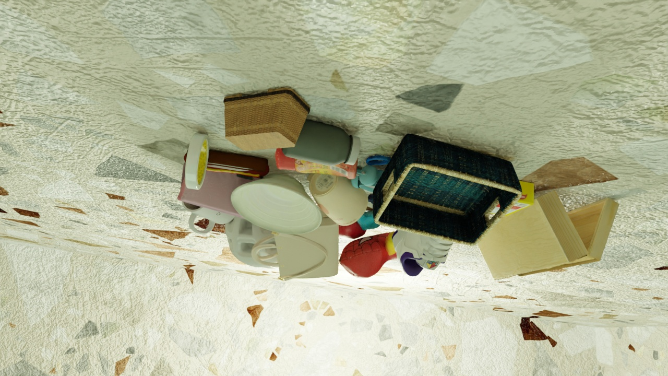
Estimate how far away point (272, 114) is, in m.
0.628
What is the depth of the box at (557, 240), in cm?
93.9
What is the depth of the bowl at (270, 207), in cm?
91.9
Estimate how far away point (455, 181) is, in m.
0.714
